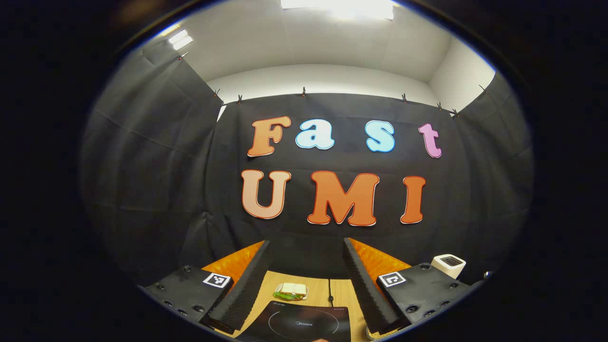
range to the spot at column 317, row 209	0.758 metres
the spot at column 293, row 150/the spot at column 216, row 120 closer to camera	the spot at column 293, row 150
lens-to-spot at column 199, row 246 distance	0.656 metres
